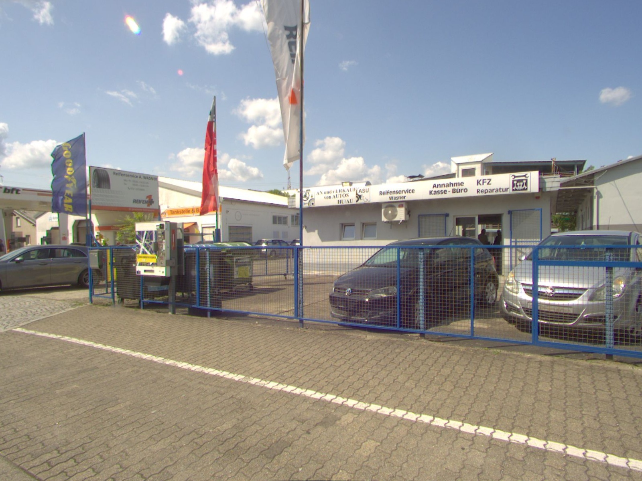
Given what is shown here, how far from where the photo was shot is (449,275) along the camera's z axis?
509cm

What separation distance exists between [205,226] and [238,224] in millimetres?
2591

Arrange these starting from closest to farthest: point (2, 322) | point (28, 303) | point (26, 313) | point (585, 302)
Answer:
point (585, 302)
point (2, 322)
point (26, 313)
point (28, 303)

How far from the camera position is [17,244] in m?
31.2

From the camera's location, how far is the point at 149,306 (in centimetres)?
933

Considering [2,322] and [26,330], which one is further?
[2,322]

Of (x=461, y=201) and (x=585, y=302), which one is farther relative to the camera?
(x=461, y=201)

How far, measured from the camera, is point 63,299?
1000 cm

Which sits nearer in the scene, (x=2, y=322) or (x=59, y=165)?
(x=2, y=322)

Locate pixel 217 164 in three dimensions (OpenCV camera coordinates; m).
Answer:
(-3.41, -2.39, 12.96)

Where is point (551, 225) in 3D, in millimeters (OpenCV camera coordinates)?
(7363, -467, 12696)

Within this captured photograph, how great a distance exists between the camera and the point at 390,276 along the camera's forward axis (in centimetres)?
558

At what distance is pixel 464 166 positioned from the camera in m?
74.7

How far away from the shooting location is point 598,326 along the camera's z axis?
4.57m

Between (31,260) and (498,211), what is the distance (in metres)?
15.0

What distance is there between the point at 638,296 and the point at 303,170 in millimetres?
4797

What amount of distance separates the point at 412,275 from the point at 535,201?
9644 mm

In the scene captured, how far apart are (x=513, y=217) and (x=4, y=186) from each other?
28787mm

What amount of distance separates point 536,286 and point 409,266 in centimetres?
149

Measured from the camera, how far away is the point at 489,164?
73.0 meters

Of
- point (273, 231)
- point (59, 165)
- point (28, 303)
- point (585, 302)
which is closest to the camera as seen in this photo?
point (585, 302)

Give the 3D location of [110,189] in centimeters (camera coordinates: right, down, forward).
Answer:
(-527, -123, 980)

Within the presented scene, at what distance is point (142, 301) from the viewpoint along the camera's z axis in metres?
8.31
